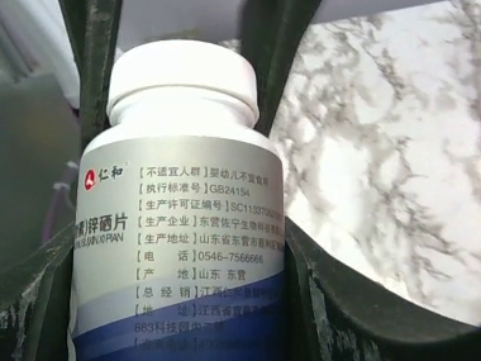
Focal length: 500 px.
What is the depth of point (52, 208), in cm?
60.5
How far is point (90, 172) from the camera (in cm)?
11.0
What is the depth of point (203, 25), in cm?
78.4
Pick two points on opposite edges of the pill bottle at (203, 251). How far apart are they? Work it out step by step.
Real size ≈ 4.5 cm
Edge pixels: (75, 244), (282, 256)
Size in pixels = √((282 − 75)² + (256 − 244)²) = 207 px
